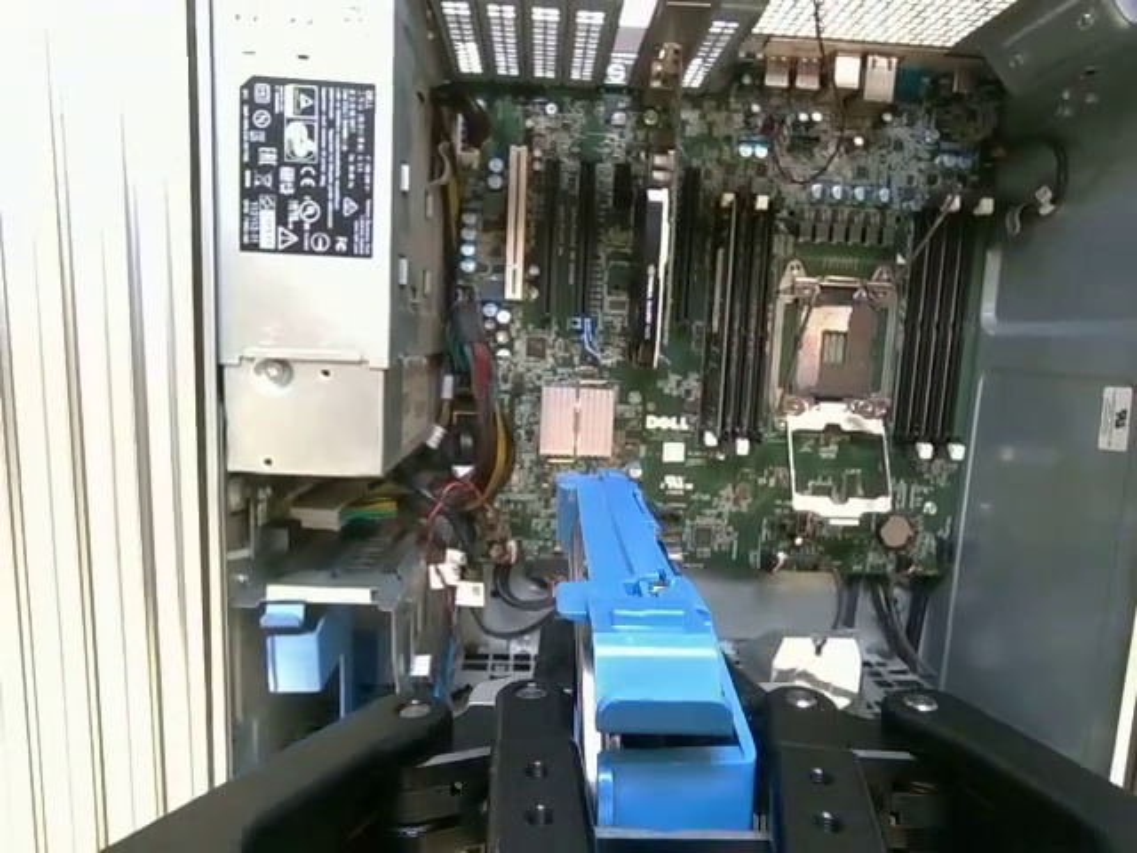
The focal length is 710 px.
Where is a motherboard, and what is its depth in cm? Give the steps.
Location: (720, 285)
Edges: (718, 567), (727, 89)
Size in the image = sqrt((727 - 718)^2 + (567 - 89)^2) = 478 px
Real size: about 29.4 cm
Distance from the camera = focal length * real size / size in the image = 710 * 29.4 / 478 = 43.7 cm
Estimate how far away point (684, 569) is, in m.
0.463
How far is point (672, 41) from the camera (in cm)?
34.3
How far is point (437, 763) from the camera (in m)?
0.100
